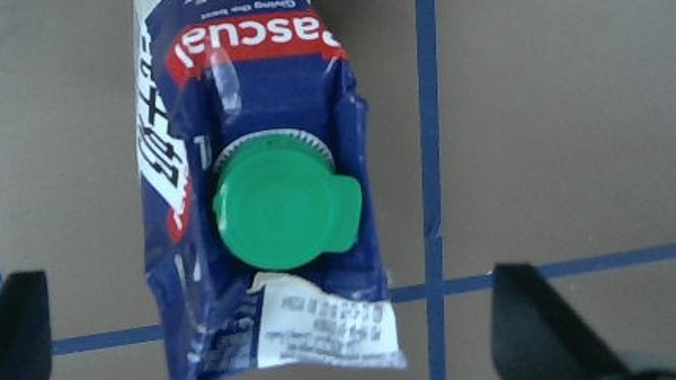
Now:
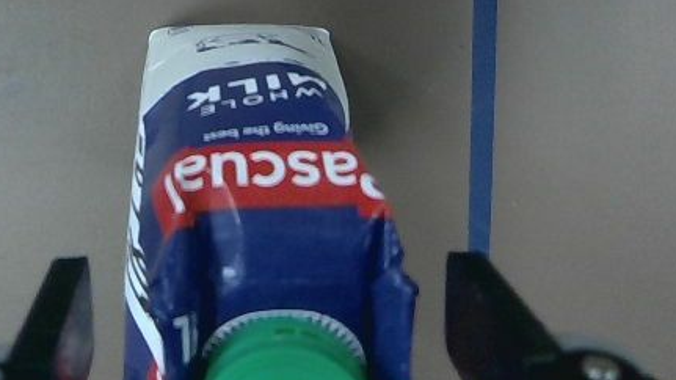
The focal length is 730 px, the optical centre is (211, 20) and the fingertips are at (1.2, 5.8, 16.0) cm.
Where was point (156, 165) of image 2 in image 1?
[164, 45]
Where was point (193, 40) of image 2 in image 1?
out of view
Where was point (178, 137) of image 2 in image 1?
[179, 23]
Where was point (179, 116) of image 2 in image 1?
[178, 10]
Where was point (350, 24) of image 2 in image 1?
out of view
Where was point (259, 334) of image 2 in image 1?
[255, 145]
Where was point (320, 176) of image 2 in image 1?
[292, 35]
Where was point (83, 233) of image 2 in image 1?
[90, 146]
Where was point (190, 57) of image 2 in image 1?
out of view
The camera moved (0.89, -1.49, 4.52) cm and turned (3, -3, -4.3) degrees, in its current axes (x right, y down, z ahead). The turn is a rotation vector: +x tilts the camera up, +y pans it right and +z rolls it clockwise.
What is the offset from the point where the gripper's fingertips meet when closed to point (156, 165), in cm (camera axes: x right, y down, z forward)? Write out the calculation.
Match in image 1: (164, 45)
Lens distortion: small
With the camera's turn undone = (164, 45) rotated by (-3, 3, 4.3) degrees = (199, 81)
Shift in y = 81 - 165 = -84 px
Pixels from centre = 81 - 20 = 61 px
Depth = (focal length × move down - pixels from centre × move ahead) / shift = (730 × (-1.49) - 61 × 4.52) / (-84) = (-1087.7 - 275.72) / (-84) = -1363.42 / (-84) = 16.2 cm
Right of the camera = (x - centre x) × depth / focal length = (156 - 211) × 16.2 / 730 = -1.2 cm
Down from the camera = (y - centre y) × depth / focal length = (165 - 20) × 16.2 / 730 = 3.2 cm
From the fingertips = (right, down, depth) - fingertips = (-1.2, 3.2, 16.2) - (1.2, 5.8, 16.0) = (-2.4, -2.6, 0.2) cm
Would the fingertips close on that exact spot? no
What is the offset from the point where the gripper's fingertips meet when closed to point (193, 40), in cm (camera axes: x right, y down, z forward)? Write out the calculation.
Match in image 1: out of view, so can't triangulate
Estimated depth ≈ 25.5 cm
Right of the camera = (x - centre x) × depth / focal length = (193 - 211) × 25.5 / 730 = -0.6 cm
Down from the camera = (y - centre y) × depth / focal length = (40 - 20) × 25.5 / 730 = 0.7 cm
From the fingertips = (right, down, depth) - fingertips = (-0.6, 0.7, 25.5) - (1.2, 5.8, 16.0) = (-1.8, -5.1, 9.5) cm
Would the fingertips close on that exact spot? no
